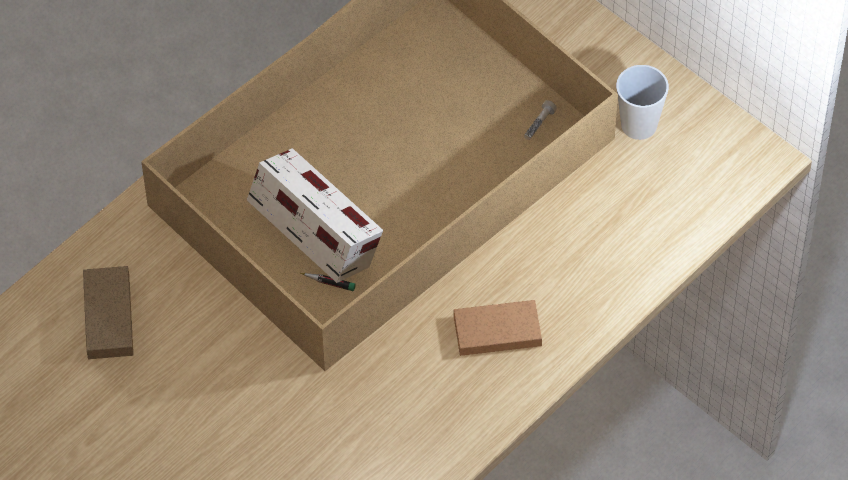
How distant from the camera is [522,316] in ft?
15.93

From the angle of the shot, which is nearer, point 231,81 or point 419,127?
point 419,127

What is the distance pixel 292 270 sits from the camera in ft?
16.16

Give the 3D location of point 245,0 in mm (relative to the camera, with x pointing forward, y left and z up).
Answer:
(6371, 345, 463)

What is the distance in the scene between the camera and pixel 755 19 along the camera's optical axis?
16.012ft

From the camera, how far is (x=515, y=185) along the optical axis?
16.062 ft

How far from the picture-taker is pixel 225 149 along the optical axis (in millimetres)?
5042

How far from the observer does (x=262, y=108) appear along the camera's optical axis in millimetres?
5044

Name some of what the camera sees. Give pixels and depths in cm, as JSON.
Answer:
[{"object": "cup", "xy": [641, 100], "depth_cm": 505.7}]

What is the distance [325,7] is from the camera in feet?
20.87

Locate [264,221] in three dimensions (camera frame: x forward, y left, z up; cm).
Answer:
(497.2, 24.1, 2.8)

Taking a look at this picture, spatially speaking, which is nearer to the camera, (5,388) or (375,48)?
(5,388)

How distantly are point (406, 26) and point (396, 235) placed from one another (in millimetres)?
389

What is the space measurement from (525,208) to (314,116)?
365 mm

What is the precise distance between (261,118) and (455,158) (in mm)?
306

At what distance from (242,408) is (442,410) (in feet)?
0.96

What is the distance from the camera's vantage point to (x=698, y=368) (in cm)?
578.0
